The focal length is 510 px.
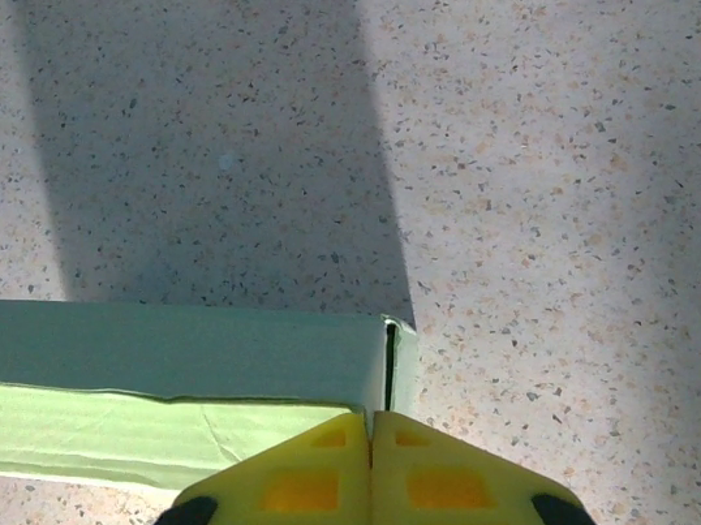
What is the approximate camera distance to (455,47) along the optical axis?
227mm

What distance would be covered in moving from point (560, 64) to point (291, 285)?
152 millimetres

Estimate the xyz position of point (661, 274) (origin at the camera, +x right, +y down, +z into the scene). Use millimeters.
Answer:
(120, 5, 193)

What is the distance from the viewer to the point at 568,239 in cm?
20.3

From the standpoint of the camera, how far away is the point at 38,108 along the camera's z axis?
27.3 centimetres

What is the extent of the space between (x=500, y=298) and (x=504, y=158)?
0.196 ft

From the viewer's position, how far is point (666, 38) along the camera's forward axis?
207mm

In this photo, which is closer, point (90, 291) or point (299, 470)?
point (299, 470)

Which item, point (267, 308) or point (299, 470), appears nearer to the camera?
point (299, 470)

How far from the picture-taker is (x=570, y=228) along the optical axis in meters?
0.203

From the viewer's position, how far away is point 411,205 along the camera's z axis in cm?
22.0

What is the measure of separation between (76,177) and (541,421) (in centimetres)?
24.6

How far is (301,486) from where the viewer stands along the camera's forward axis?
72 millimetres

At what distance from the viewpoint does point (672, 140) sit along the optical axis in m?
0.200

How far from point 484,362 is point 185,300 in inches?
5.30

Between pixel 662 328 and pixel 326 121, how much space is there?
0.164 m

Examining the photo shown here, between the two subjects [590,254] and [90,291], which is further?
[90,291]

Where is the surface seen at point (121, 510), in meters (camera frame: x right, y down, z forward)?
(-0.100, 0.108, 0.225)

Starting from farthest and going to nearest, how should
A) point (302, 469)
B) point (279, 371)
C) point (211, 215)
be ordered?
point (211, 215), point (279, 371), point (302, 469)

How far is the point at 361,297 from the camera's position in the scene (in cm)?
21.8

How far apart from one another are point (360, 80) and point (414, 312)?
11.0 centimetres

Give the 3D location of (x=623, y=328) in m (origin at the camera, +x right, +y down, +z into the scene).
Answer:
(0.105, 0.026, 0.193)

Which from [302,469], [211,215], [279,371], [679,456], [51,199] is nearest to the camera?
[302,469]
